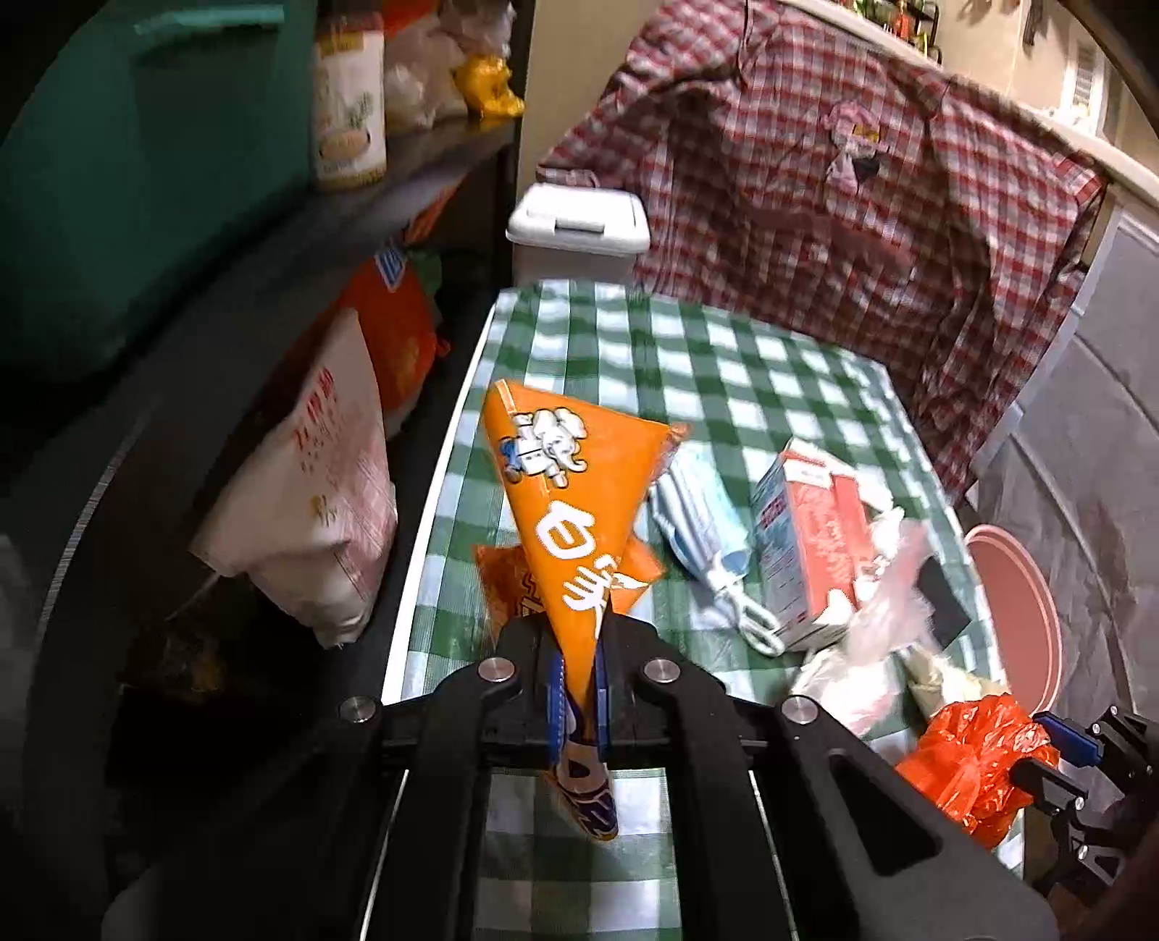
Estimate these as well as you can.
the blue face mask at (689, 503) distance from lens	0.26 metres
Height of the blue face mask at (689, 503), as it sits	0.03 metres
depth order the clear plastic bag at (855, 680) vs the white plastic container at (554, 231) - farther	the white plastic container
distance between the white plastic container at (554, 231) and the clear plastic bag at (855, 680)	0.56 metres
